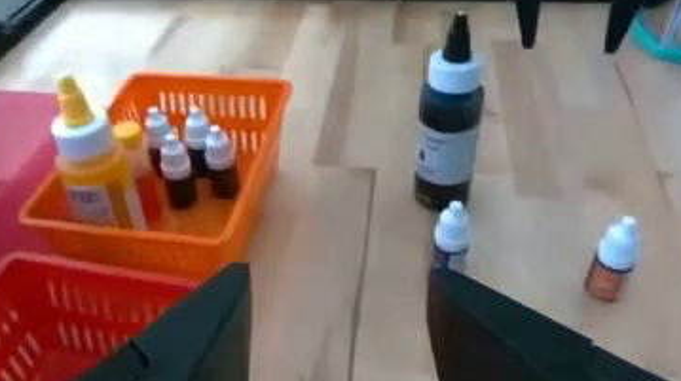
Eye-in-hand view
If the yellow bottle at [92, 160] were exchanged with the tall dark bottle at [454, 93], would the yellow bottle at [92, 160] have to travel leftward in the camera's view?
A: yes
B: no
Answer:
B
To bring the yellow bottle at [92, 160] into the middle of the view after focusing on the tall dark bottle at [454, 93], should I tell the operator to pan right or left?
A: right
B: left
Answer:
B
